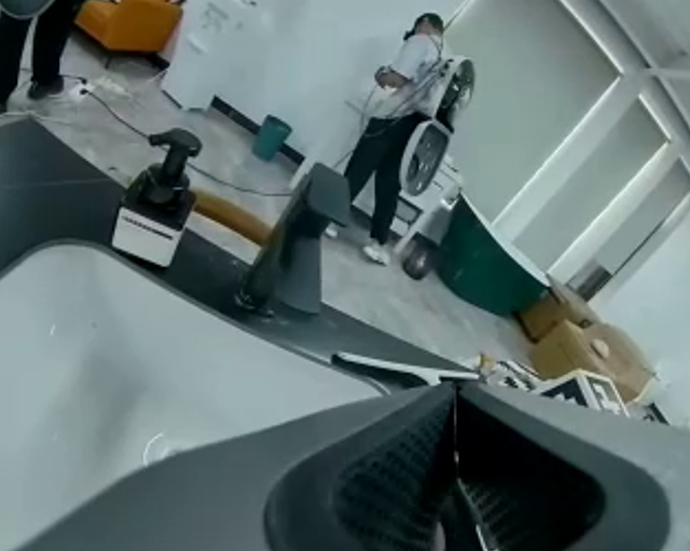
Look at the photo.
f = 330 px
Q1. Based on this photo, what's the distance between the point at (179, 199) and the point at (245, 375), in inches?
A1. 7.6 inches

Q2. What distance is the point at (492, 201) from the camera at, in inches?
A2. 111.3 inches

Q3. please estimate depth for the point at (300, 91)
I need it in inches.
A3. 94.5 inches

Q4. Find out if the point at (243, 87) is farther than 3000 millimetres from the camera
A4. no

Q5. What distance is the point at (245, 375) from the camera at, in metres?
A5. 0.362 metres

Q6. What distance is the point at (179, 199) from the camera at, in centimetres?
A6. 34.8 centimetres

